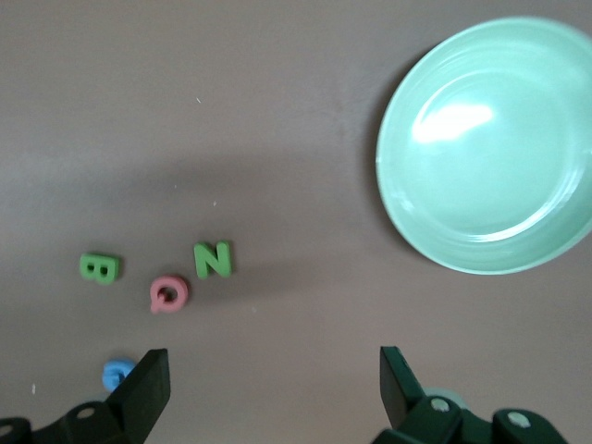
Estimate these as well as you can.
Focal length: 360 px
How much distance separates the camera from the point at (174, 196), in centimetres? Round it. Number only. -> 31
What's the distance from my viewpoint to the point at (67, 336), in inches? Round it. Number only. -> 13
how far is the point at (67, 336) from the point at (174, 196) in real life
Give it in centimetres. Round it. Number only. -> 17
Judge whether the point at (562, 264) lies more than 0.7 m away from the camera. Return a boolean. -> false
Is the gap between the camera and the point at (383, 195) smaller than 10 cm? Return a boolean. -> false
